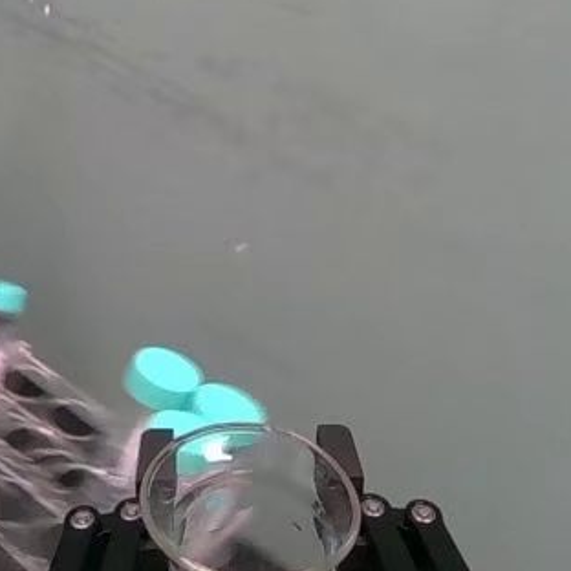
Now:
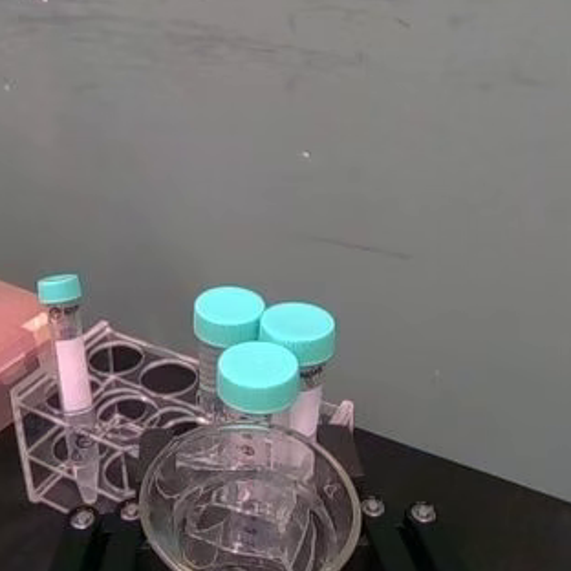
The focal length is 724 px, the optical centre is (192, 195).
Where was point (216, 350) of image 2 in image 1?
[144, 409]
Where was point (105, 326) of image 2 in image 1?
[24, 348]
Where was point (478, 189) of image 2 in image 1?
[389, 334]
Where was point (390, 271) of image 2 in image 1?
[282, 383]
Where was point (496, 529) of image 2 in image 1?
out of view
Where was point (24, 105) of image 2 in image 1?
out of view
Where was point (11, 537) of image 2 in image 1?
out of view
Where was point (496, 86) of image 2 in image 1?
[437, 247]
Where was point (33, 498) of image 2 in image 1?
out of view
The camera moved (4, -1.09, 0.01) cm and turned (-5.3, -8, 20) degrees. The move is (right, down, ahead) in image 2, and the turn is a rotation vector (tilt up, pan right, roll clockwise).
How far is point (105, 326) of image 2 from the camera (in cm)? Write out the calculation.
Match in image 1: (24, 348)
Lens distortion: small
Corrected for the turn = (24, 348) rotated by (5.3, 8, -20) degrees = (176, 308)
Parallax in x = 176 - 105 = 71 px
Pixels from centre = 176 - 192 = -16 px
Depth = (focal length * move right - pixels from centre * move ahead) / parallax = (724 * 4 - (-16) * 0.01) / 71 = (2896 - (-0.16)) / 71 = 2896.16 / 71 = 40.8 cm
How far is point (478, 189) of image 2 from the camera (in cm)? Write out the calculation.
Match in image 1: (389, 334)
Lens distortion: small
Corrected for the turn = (389, 334) rotated by (5.3, 8, -20) degrees = (525, 176)
Parallax in x = 525 - 478 = 47 px
Pixels from centre = 525 - 192 = 333 px
Depth = (focal length * move right - pixels from centre * move ahead) / parallax = (724 * 4 - 333 * 0.01) / 47 = (2896 - 3.33) / 47 = 2892.67 / 47 = 61.5 cm
